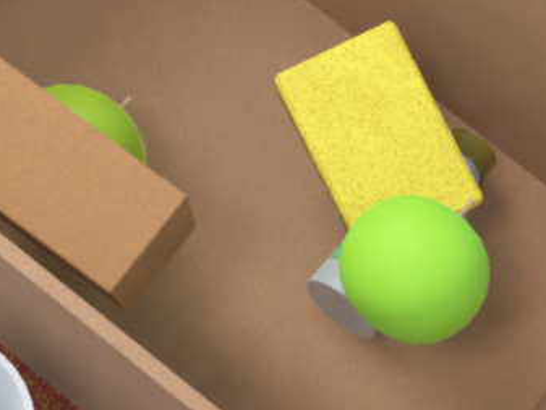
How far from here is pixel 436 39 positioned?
2.428 feet

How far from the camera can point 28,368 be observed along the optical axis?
0.719 meters

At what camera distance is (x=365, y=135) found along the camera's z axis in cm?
68.2

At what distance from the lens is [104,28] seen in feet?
2.572

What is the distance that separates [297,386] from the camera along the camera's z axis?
0.725 metres

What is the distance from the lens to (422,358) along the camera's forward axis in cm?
73.6

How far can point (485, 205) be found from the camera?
0.771 metres
